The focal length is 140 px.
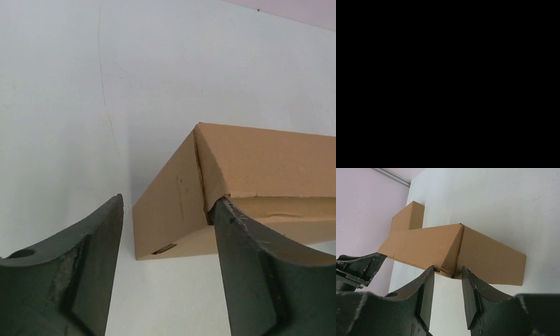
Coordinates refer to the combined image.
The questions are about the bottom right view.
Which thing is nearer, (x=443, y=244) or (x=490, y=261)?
(x=443, y=244)

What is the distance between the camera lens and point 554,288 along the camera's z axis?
0.22m

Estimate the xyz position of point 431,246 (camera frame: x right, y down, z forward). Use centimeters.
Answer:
(-2.3, -0.8, 17.4)

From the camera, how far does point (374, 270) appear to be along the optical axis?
33.5cm

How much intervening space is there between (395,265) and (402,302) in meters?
0.81

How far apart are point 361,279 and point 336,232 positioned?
20.35 inches

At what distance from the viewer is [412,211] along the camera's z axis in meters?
0.60

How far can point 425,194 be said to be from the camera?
670 millimetres

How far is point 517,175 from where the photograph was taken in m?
0.31

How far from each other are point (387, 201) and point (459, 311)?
760 millimetres

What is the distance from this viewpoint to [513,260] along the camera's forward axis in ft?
0.76

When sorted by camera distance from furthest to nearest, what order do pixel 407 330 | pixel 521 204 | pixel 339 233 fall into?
pixel 339 233 → pixel 521 204 → pixel 407 330

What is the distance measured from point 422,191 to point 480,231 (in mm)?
482

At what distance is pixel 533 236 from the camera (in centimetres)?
26.0

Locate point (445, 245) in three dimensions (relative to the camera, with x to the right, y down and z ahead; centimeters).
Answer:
(-0.4, -0.8, 15.4)

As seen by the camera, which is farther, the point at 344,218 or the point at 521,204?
the point at 344,218

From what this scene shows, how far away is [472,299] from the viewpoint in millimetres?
80
